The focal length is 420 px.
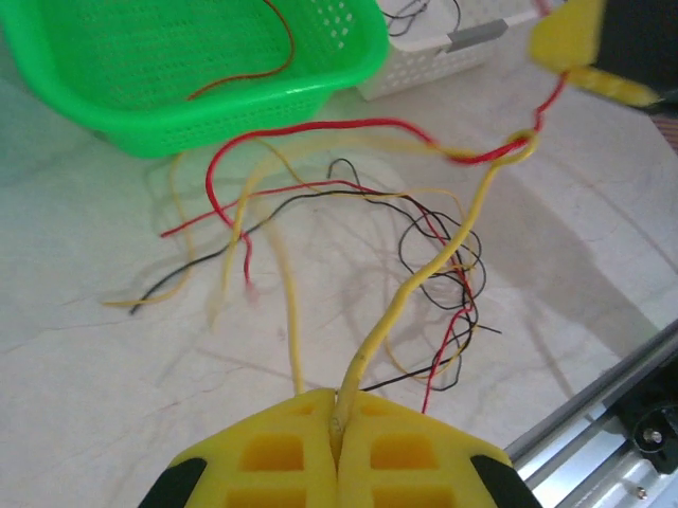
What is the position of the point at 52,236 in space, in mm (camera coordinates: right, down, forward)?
(-208, -14, 305)

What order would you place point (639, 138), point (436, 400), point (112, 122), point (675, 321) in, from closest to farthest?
point (112, 122), point (436, 400), point (675, 321), point (639, 138)

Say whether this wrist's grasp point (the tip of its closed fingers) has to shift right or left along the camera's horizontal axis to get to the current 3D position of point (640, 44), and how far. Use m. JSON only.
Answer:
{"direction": "right", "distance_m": 0.126}

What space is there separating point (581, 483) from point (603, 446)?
4.3 centimetres

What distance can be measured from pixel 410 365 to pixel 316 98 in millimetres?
236

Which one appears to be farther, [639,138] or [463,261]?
[639,138]

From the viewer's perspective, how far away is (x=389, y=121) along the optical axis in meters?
0.431

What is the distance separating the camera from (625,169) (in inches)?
20.23

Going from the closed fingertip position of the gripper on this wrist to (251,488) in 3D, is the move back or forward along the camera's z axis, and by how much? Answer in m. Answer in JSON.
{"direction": "back", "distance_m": 0.035}

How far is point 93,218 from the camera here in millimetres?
318

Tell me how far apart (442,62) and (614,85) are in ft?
0.908

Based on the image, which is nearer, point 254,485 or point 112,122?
point 254,485

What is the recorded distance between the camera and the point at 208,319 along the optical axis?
1.034 ft

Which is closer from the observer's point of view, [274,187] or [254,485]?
[254,485]

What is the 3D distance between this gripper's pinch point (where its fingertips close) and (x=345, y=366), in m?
0.245

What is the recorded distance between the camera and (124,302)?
30.3 centimetres

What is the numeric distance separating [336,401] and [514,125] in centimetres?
49.0

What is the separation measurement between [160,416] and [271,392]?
7.8 centimetres

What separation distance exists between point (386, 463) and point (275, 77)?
1.314ft

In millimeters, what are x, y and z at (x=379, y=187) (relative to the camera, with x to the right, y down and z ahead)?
(45, -65, 401)

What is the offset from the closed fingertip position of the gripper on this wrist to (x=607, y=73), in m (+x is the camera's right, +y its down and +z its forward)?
(0.118, -0.114, 0.085)

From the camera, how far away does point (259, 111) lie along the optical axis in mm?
326

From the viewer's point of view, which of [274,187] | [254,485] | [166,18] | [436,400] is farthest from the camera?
[166,18]

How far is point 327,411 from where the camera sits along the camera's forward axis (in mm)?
79

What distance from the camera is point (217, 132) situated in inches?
13.27

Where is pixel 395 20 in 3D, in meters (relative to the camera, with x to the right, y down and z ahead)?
(0.074, -0.277, 0.487)

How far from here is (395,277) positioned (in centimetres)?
37.2
